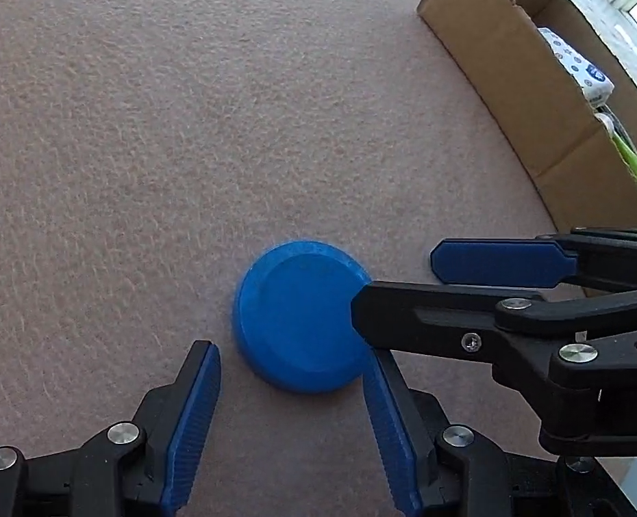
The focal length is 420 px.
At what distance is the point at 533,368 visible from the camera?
72 mm

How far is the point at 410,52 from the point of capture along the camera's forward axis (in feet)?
0.777

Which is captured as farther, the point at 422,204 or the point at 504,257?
the point at 422,204

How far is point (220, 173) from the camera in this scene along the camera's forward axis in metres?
0.153

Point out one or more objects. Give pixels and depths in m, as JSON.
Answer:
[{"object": "blue lid", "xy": [299, 317], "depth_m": 0.130}]

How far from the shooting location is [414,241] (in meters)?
0.178

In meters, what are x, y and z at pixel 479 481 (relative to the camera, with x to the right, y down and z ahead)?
(0.029, 0.040, 0.065)

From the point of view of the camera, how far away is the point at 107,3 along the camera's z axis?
162 millimetres

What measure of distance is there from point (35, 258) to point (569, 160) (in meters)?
0.259

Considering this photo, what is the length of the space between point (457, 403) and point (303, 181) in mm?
109

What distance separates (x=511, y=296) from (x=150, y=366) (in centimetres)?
10.3

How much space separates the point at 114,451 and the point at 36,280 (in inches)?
2.80

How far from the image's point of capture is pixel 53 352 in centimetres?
10.7

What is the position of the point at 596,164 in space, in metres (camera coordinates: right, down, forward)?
(0.154, -0.050, 0.192)

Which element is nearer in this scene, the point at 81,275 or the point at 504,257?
the point at 81,275

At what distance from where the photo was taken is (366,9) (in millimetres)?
239

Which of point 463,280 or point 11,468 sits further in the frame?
point 463,280

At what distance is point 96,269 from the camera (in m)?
0.122
